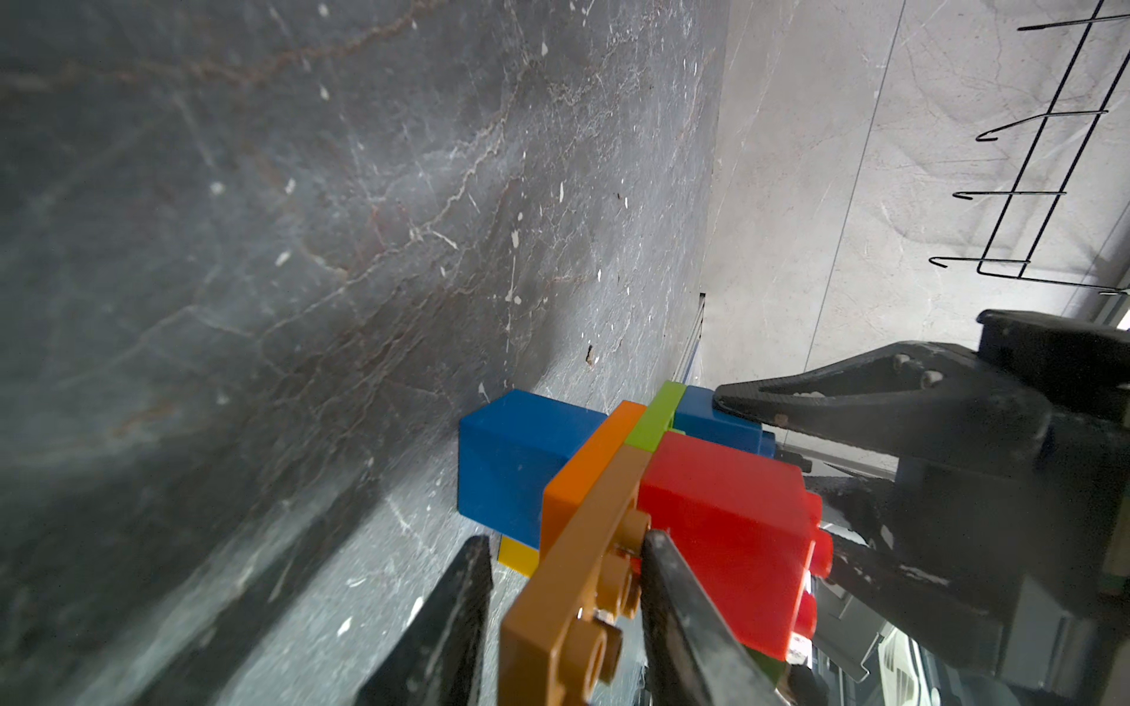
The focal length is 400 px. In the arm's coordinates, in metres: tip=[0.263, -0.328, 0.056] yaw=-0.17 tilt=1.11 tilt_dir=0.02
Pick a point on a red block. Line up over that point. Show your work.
Red block: at (731, 503)
Going straight down, the gripper lands at: (428, 504)
Error right in the picture ~ 0.018 m
Error up in the picture ~ 0.014 m
Picture right, in the arm's axes = (cos(yaw), sin(yaw)) = (cos(-0.17), sin(-0.17)) = (0.986, -0.169)
Picture up, in the arm's axes = (-sin(yaw), cos(yaw)) = (0.169, 0.986)
Move = error right * picture right + error up * picture up = 0.018 * (0.986, -0.169) + 0.014 * (0.169, 0.986) = (0.020, 0.011) m
Target = tip + move = (0.263, -0.328) + (0.020, 0.011) = (0.283, -0.317) m
Distance to move = sqrt(0.020**2 + 0.011**2) = 0.023 m
Lined up already (within 0.02 m)? 0.023 >= 0.02, so no
